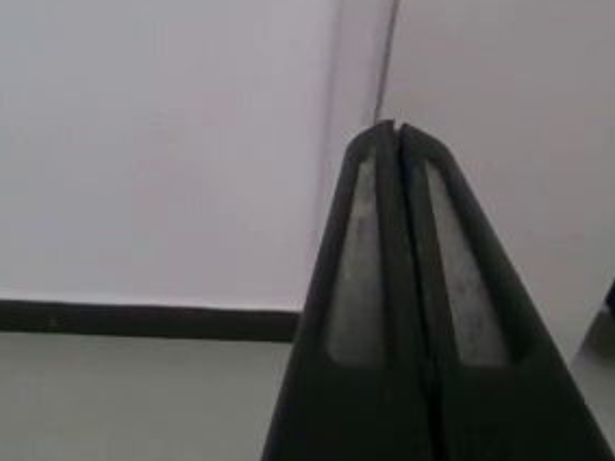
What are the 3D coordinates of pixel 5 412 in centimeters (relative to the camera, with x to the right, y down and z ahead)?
(-44.8, 26.7, 108.9)

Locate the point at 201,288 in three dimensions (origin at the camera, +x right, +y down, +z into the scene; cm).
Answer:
(-16.5, 8.7, 111.8)

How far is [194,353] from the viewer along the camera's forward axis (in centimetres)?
117.5

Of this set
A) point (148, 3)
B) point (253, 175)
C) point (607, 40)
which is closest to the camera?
point (607, 40)

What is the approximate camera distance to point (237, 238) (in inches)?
41.11

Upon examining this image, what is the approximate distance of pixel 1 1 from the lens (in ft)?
2.565

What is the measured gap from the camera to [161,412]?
110.3cm

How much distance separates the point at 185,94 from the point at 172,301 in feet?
1.281

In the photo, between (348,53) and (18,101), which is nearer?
(348,53)

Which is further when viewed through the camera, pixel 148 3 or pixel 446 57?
pixel 148 3

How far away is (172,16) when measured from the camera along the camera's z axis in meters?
0.795

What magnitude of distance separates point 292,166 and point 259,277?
227 mm

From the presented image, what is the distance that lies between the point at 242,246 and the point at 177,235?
3.77 inches

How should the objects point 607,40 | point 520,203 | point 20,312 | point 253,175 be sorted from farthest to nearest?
point 20,312 → point 253,175 → point 520,203 → point 607,40

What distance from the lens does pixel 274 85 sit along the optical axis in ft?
2.824

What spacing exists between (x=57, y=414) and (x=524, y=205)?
799 mm

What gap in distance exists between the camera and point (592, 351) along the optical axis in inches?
41.21

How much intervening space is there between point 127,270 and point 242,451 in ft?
1.040

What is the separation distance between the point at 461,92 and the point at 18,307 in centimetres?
86.9

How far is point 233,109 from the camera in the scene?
884mm

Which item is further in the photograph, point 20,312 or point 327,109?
point 20,312

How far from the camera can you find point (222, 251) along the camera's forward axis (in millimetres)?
1062

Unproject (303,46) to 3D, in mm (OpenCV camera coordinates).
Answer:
(-6, -217, 822)
